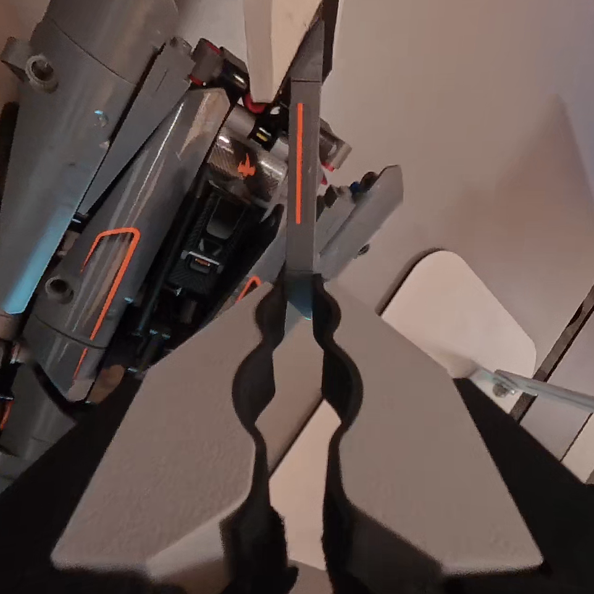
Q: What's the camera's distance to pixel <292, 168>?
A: Somewhere near 0.135 m.
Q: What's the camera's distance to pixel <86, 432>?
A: Somewhere near 0.081 m.
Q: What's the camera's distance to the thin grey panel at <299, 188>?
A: Somewhere near 0.135 m.
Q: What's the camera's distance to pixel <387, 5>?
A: Somewhere near 0.264 m.
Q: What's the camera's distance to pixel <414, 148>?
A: Somewhere near 0.293 m.
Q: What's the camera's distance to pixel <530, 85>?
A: Somewhere near 0.325 m.
